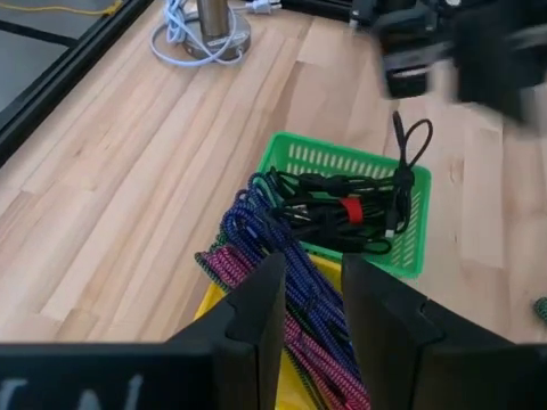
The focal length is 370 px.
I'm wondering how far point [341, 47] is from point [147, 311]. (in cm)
Close to 43.1 centimeters.

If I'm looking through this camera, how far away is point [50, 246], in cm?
34.4 centimeters or so.

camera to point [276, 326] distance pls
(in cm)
Looks like 7.9 centimeters.

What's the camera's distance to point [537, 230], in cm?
36.9 centimeters.

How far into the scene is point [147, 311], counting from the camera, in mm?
314 millimeters from the camera.

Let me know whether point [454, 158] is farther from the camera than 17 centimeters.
yes

